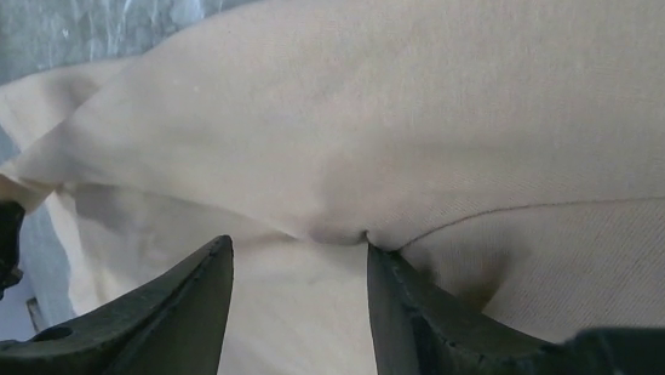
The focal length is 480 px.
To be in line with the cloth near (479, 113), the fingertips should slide 1.7 in to the right.
